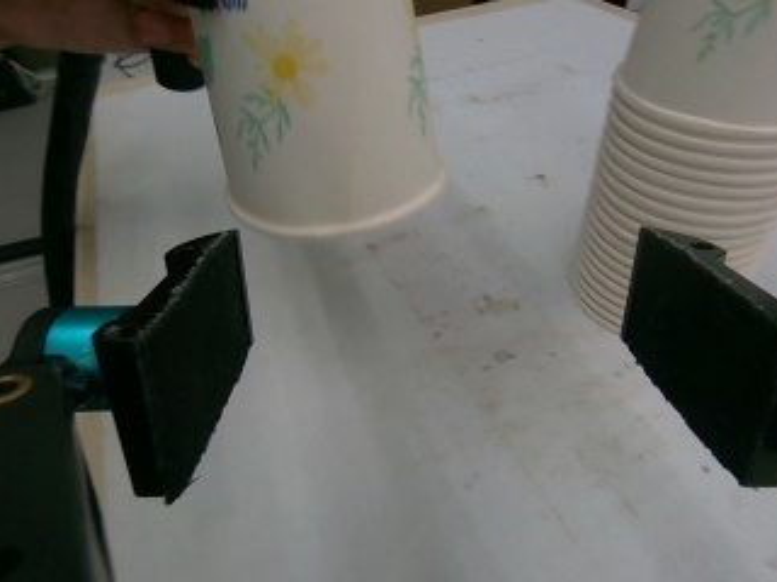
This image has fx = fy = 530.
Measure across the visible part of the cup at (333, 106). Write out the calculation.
Real span: about 5.7 cm
Edges: (217, 130), (426, 88)
Apparent span = sqrt((426 - 217)^2 + (130 - 88)^2) = 213 px
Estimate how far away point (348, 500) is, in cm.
18.4
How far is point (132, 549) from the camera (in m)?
0.177
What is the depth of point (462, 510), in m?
0.179
